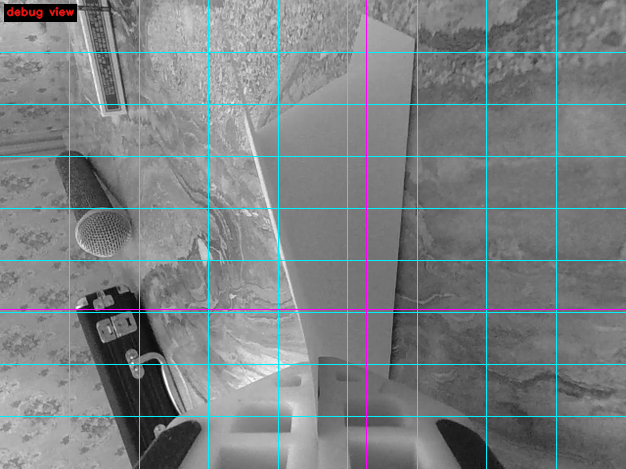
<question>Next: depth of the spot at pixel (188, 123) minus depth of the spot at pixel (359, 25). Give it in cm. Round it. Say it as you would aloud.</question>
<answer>Eleven centimetres.</answer>
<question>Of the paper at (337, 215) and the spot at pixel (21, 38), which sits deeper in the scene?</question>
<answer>The spot at pixel (21, 38).</answer>
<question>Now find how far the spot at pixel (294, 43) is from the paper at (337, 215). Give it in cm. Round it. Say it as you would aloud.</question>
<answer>Five centimetres.</answer>
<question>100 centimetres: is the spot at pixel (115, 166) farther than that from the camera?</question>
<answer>No.</answer>
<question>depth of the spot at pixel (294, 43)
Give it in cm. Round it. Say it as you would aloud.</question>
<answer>Eleven centimetres.</answer>
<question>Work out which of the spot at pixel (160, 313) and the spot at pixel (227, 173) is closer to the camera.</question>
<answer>The spot at pixel (227, 173).</answer>
